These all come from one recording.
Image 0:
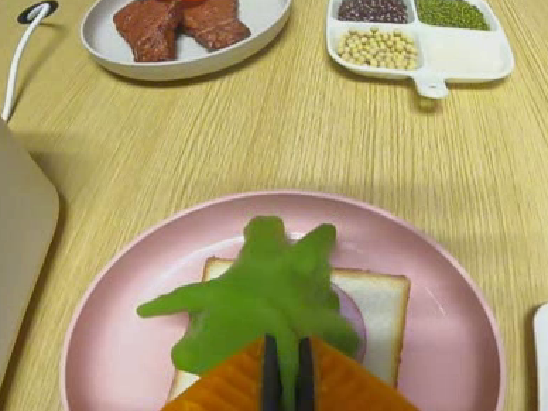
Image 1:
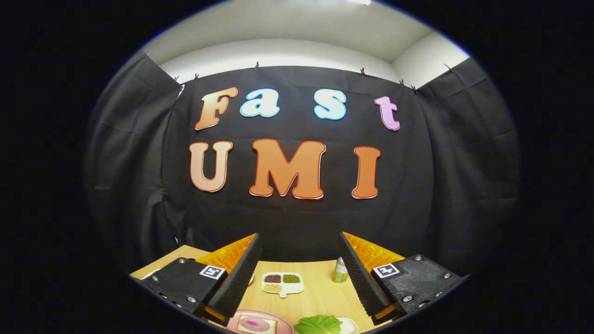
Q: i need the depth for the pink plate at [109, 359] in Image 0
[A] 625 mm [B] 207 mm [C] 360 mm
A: [B] 207 mm
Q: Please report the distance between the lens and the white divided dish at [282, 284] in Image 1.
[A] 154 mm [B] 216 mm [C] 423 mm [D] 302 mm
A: [C] 423 mm
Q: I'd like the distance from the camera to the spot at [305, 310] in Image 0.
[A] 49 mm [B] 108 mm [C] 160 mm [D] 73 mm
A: [C] 160 mm
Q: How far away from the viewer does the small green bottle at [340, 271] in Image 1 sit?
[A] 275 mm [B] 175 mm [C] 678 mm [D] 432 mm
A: [D] 432 mm
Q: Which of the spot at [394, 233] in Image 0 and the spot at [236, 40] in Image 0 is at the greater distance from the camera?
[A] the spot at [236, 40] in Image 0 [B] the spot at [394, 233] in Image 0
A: [A] the spot at [236, 40] in Image 0
